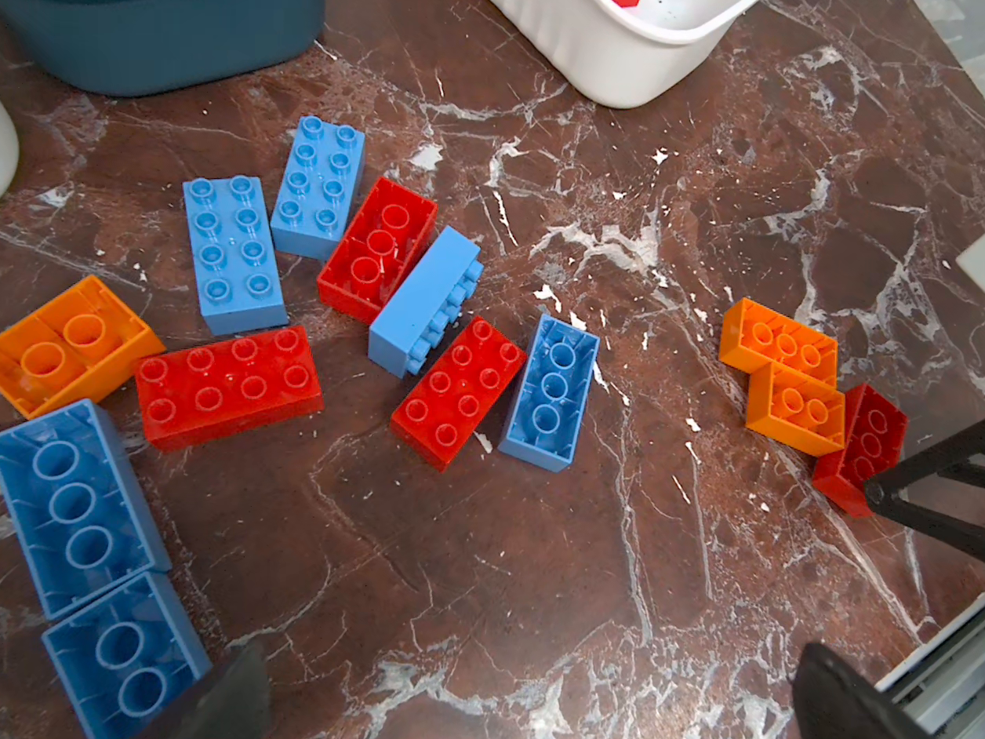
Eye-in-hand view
Treating the image as a 2D array with row 0 at the bottom, is the blue brick @ (89, 538) in a lower-numbered row than the small orange plastic brick @ (68, 354)?
(A) yes
(B) no
Answer: (A)
If arms enter from the left and right edges of the photo and the nearer arm always does the grasp, should the left arm take the small orange plastic brick @ (68, 354)?
(A) yes
(B) no
Answer: (A)
If you guide a person facing the camera toward the blue brick @ (89, 538) by clock directions, with 12 straight ahead, is it closer to 3 o'clock or 9 o'clock?
(A) 9 o'clock
(B) 3 o'clock
Answer: (B)
